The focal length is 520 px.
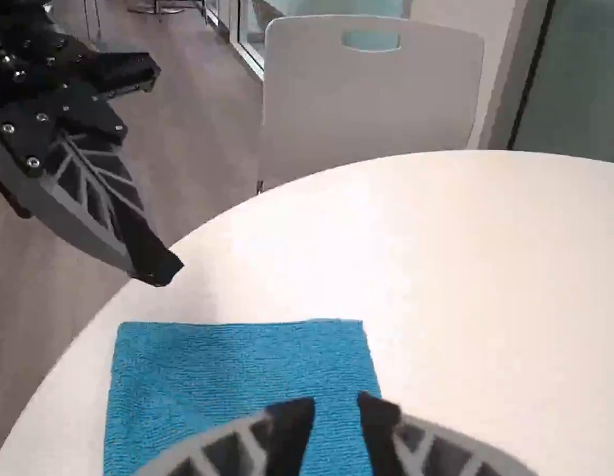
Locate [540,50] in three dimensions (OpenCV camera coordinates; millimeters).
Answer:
(528, -434, 1135)

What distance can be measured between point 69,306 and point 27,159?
138.0 cm

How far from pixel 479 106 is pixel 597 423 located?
109.6 cm

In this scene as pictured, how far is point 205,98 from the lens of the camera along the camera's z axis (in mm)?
3012

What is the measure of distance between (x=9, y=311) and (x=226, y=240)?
1281mm

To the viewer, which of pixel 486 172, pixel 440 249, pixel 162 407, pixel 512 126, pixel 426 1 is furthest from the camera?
pixel 426 1

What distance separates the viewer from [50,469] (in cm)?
22.2

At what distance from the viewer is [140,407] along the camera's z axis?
25.5 cm

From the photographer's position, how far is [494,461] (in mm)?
81

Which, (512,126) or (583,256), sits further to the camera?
(512,126)

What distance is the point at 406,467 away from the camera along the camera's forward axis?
0.082 metres

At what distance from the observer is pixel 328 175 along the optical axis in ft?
1.654

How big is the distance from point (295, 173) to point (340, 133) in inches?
4.63

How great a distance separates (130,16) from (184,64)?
5.758 ft

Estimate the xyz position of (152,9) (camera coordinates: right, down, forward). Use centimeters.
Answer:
(-145.0, -214.8, 481.7)

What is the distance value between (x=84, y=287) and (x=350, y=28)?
1067mm

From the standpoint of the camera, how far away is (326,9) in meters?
2.424

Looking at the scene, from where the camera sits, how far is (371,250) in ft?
1.308

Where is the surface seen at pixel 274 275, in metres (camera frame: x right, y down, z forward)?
(-0.023, 0.025, 0.363)

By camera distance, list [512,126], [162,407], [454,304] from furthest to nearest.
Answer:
[512,126]
[454,304]
[162,407]

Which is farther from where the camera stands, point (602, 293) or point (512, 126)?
point (512, 126)

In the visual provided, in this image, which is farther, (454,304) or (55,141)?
(454,304)

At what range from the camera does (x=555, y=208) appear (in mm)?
485
